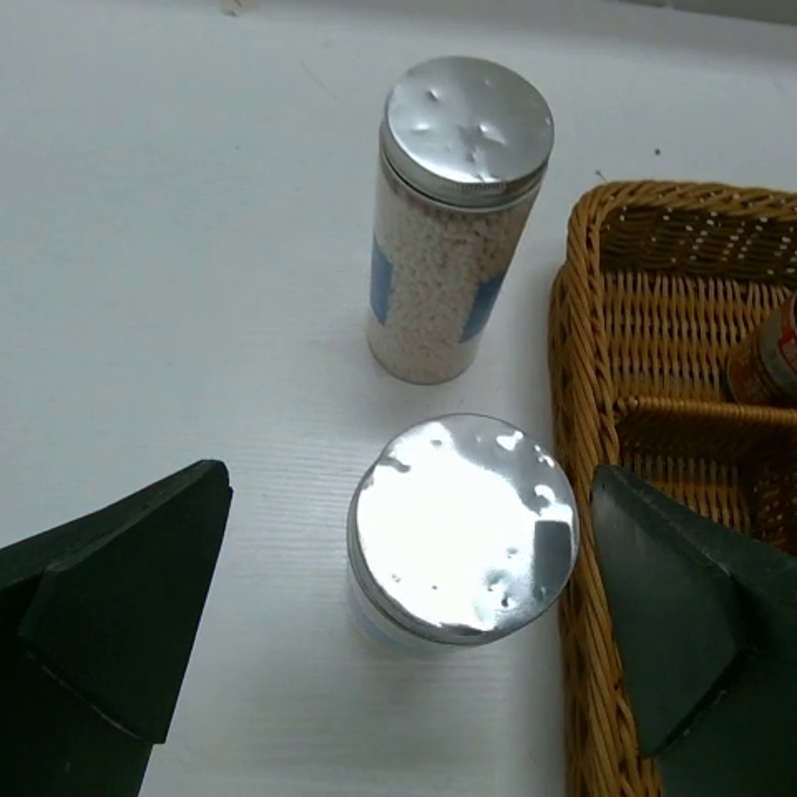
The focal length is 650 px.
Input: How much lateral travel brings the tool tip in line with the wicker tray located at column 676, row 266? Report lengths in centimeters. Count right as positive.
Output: +14.6
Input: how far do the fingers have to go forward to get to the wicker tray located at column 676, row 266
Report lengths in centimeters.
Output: 21.7
